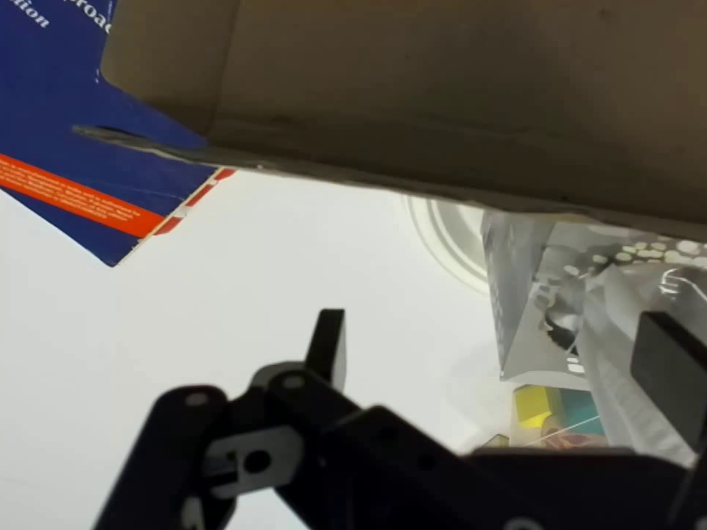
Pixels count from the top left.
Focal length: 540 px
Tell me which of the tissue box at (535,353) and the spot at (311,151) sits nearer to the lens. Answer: the spot at (311,151)
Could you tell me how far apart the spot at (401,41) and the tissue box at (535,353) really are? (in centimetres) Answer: approx. 15.5 centimetres
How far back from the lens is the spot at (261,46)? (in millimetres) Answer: approx. 207 millimetres
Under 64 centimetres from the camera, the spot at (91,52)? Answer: yes
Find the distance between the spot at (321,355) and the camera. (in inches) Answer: approx. 5.1 inches
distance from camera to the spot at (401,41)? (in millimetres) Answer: approx. 210 millimetres
